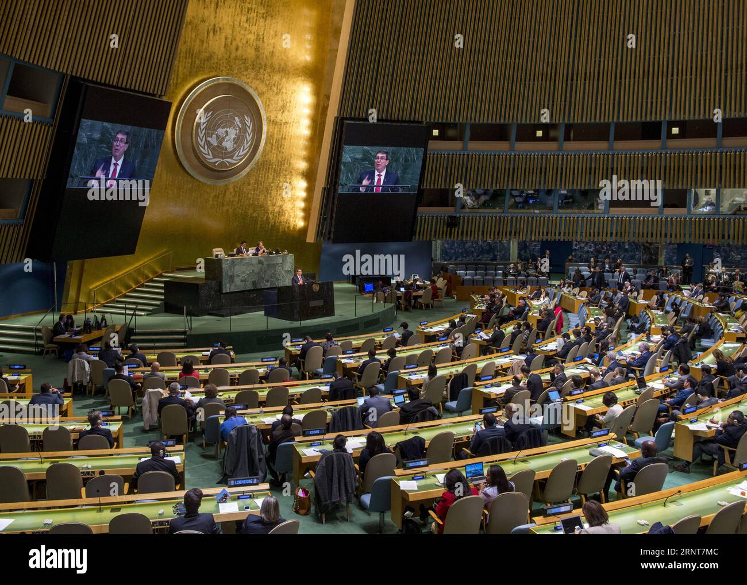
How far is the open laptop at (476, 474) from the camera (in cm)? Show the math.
Edge pixels: (475, 463), (475, 483)
True size ≈ 21.7 cm
Size in pixels = 483 − 463 = 20 px
Focal length ≈ 720 px
Depth = focal length × true size / size in pixels = 720 × 21.7 / 20 = 781.2 cm
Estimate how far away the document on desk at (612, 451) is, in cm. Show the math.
Edge pixels: (601, 446), (626, 457)
True size ≈ 32.2 cm
Size in pixels = √((626 − 601)² + (457 − 446)²) = 27 px
Depth = focal length × true size / size in pixels = 720 × 32.2 / 27 = 858.7 cm
